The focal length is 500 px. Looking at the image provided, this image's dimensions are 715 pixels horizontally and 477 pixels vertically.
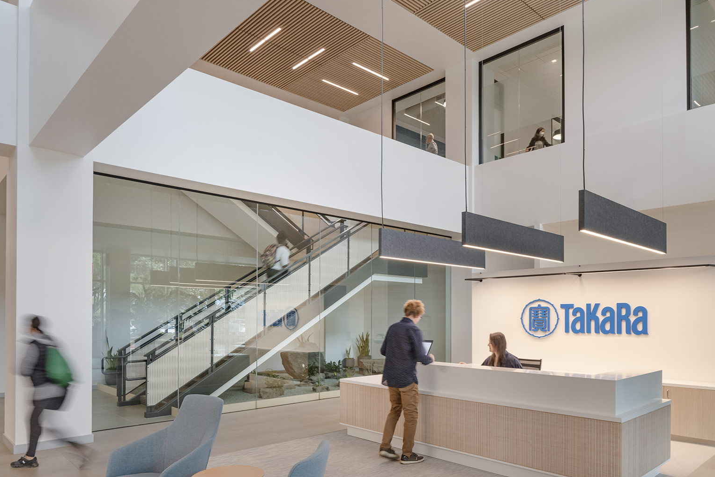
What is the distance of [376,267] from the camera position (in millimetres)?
10428

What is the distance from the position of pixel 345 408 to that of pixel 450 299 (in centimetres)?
590

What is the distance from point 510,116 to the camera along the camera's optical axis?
1112 cm

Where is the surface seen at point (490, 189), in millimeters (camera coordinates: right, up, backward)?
(2956, 1084, -11093)

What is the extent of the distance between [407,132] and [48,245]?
29.2 ft

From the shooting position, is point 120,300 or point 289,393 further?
point 289,393

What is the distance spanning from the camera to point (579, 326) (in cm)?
761

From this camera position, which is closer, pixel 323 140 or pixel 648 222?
pixel 648 222

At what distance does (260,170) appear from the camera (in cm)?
773

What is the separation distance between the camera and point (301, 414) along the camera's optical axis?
761 cm

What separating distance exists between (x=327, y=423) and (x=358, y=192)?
4063mm

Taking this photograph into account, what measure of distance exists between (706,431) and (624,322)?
1.82 m

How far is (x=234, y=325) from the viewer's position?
793 cm

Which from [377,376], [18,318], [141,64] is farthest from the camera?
[377,376]

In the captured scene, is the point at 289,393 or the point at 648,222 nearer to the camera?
the point at 648,222

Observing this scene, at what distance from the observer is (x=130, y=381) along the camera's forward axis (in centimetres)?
680

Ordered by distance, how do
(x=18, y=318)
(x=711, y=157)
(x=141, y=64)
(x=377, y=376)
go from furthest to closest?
(x=711, y=157) → (x=377, y=376) → (x=18, y=318) → (x=141, y=64)

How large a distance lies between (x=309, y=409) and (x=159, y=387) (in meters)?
2.33

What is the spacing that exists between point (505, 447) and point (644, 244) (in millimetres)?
2793

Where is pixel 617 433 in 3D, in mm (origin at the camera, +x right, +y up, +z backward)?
(2131, -1596, -3961)

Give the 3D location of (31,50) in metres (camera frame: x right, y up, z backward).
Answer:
(-3.60, 2.07, -5.81)

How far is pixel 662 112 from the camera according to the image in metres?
8.73

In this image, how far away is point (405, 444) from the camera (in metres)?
5.14
